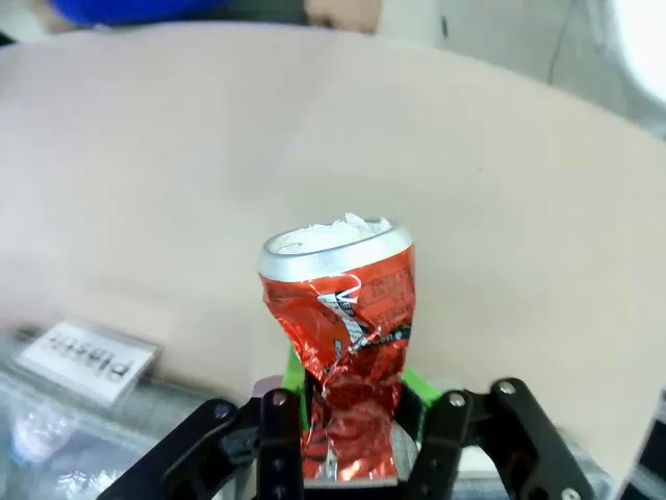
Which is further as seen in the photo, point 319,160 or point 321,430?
point 319,160

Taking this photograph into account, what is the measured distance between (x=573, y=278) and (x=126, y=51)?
462 millimetres

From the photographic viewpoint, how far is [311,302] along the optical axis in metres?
0.111

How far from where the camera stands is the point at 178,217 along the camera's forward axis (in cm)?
29.1

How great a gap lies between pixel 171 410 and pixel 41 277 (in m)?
0.205

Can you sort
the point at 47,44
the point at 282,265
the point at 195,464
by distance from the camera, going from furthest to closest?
the point at 47,44, the point at 282,265, the point at 195,464

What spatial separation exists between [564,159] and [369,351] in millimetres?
280

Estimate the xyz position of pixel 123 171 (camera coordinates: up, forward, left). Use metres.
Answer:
(0.075, 0.289, 0.184)

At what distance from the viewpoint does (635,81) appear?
0.288 meters

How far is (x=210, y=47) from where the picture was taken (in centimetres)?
27.9

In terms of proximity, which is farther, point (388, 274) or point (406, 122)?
point (406, 122)

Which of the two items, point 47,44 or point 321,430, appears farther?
point 47,44

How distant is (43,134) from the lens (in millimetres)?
287

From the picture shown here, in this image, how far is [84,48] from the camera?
280 millimetres

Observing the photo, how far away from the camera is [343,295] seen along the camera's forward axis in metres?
0.109

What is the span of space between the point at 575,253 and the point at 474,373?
14.0 centimetres

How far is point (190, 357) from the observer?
29.9 cm

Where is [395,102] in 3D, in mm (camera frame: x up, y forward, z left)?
(124, 281, -50)

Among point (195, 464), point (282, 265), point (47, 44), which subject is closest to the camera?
point (195, 464)

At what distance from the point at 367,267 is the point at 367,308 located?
0.013 meters

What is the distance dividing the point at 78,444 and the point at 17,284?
0.586 ft

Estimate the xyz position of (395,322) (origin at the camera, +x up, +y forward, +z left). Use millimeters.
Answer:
(-20, 116, -20)

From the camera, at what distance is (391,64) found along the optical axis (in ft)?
0.914
